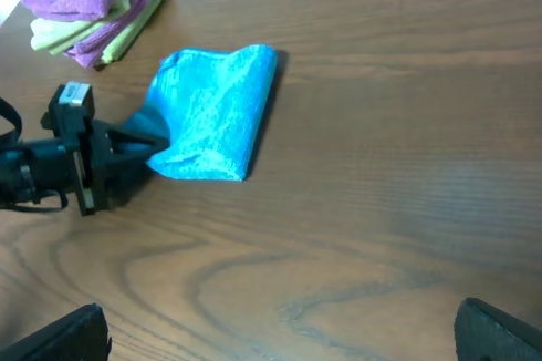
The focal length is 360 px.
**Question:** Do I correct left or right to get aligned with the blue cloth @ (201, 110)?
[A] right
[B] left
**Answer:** B

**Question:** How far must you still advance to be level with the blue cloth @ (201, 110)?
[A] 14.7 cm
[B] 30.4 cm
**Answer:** B

